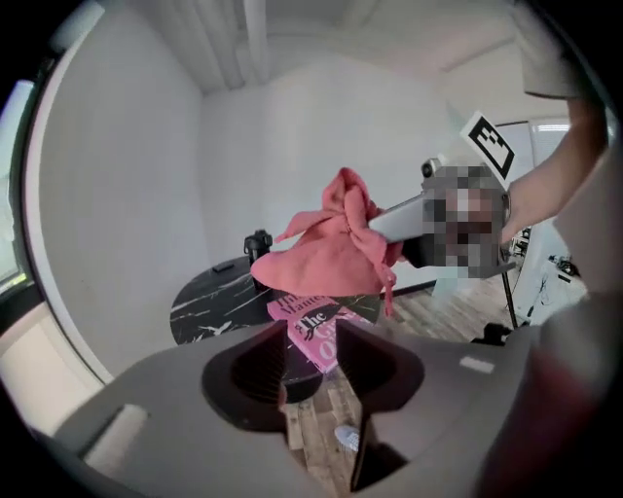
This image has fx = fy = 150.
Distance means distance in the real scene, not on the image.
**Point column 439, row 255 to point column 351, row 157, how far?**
50.2 in

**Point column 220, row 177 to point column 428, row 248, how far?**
52.4 in

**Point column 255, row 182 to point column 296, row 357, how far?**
45.4 in

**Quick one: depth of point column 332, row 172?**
43.9 in

